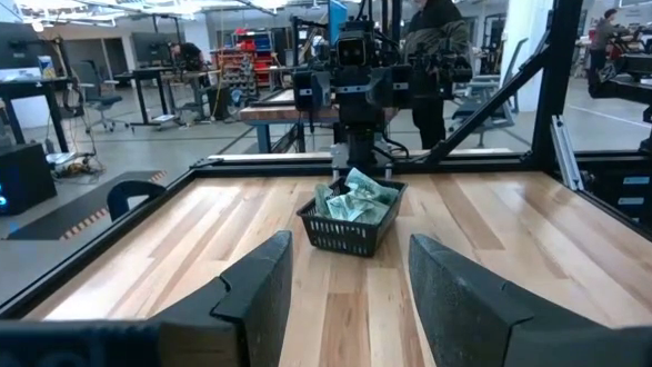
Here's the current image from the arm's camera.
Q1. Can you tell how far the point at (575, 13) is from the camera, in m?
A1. 0.65 metres

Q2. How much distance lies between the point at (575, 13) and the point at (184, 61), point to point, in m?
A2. 4.64 metres

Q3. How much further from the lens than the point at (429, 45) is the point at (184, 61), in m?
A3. 2.64 metres

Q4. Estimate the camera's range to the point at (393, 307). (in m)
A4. 0.36 metres

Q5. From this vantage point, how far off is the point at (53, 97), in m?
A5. 3.61 metres

